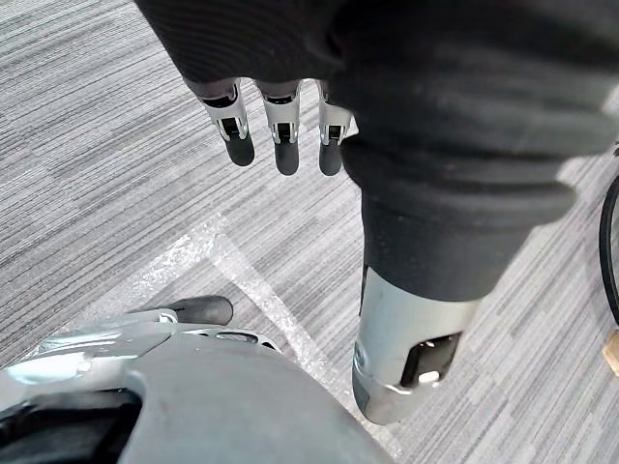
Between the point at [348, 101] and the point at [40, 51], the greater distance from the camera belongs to the point at [40, 51].
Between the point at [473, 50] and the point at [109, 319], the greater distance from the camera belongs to the point at [109, 319].
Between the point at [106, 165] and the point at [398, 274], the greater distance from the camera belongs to the point at [106, 165].
